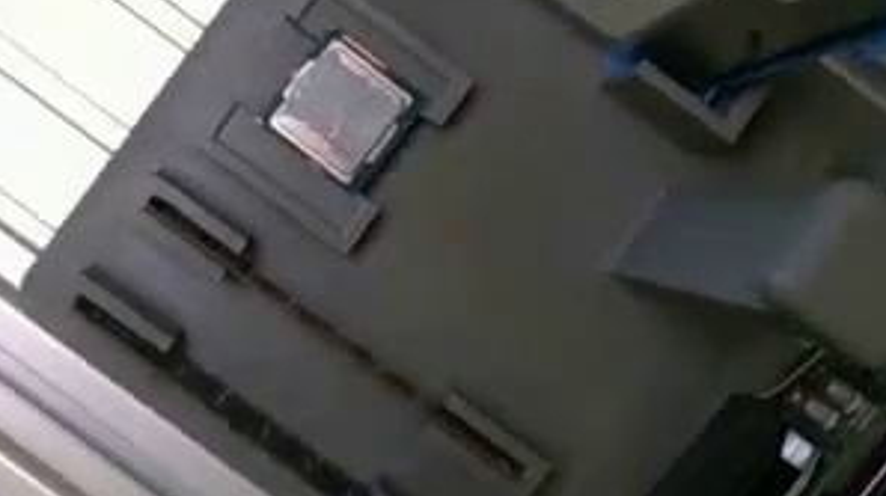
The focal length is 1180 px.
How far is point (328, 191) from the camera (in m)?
0.35
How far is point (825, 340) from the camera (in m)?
0.23
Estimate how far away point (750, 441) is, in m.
0.30
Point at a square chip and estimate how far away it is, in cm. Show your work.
Pixel: (346, 108)
Endpoints: (294, 72), (390, 148)
Apparent size = √((390 - 294)² + (148 - 72)²) = 122 px
True size ≈ 3.6 cm
Depth = focal length · true size / apparent size = 1180 · 3.6 / 122 = 34.8 cm
